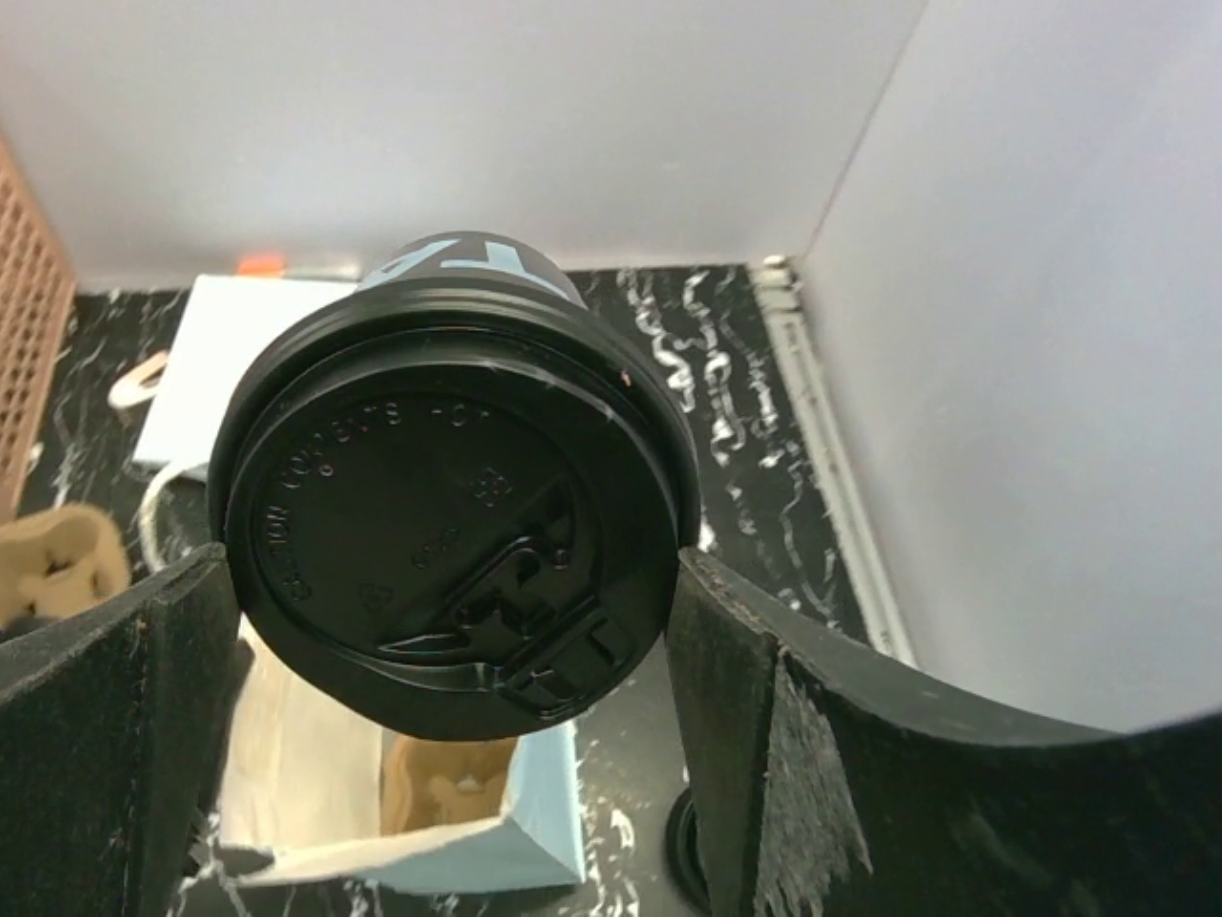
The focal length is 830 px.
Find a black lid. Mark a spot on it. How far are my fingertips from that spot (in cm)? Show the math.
Where the fingertips would meet: at (448, 565), depth ≈ 14.9 cm
Black lid: at (453, 501), depth ≈ 13.8 cm
Forward = object depth − fingertip depth = 13.8 − 14.9 = -1.1 cm
Right of the fingertips ≈ 0.1 cm
Down from the fingertips ≈ -1.2 cm
Total distance = √(forward² + right² + down²) = √((-1.1)² + 0.1² + (-1.2)²) = 1.6 cm
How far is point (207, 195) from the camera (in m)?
0.728
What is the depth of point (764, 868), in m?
0.093
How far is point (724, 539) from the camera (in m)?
0.672
